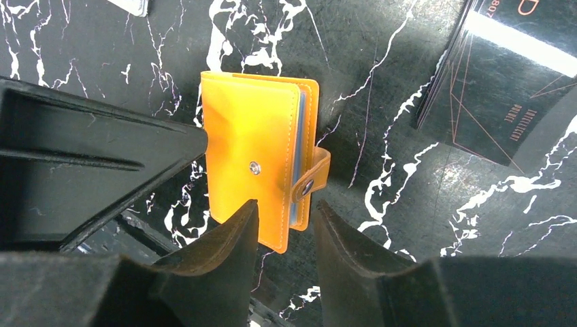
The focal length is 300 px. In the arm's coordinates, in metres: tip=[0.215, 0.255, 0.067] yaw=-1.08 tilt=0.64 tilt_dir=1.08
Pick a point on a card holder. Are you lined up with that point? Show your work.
Card holder: at (263, 151)
Where the gripper would land, going straight down: (291, 196)
Offset right in the image ≈ -0.023 m
Offset up in the image ≈ 0.018 m
Image right, in the arm's axes = (cos(yaw), sin(yaw)) = (cos(-1.08), sin(-1.08)) = (0.471, -0.882)
Image up, in the arm's axes = (-sin(yaw), cos(yaw)) = (0.882, 0.471)
Move = offset right × image right + offset up × image up = -0.023 × (0.471, -0.882) + 0.018 × (0.882, 0.471) = (0.005, 0.029) m
New position = tip + move = (0.215, 0.255) + (0.005, 0.029) = (0.220, 0.284) m
Distance to move = √(0.005² + 0.029²) = 0.029 m
Lined up (within 0.02 m)? 0.029 ≥ 0.02, so no
